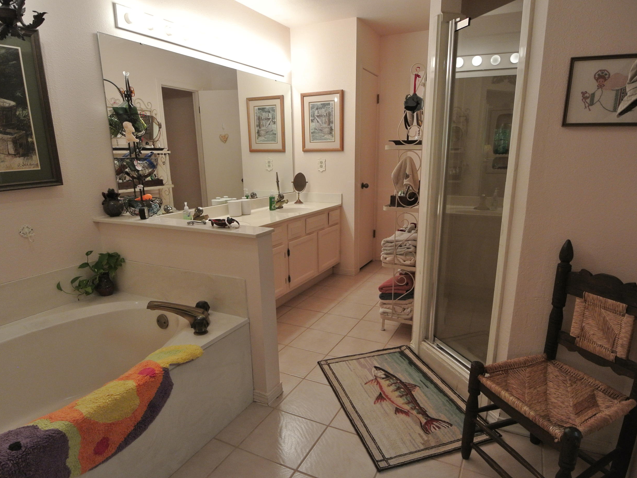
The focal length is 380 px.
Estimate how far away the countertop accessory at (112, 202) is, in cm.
227.6
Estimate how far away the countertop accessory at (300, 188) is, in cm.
400.8
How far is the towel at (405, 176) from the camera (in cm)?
238.7
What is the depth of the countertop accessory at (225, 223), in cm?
189.0
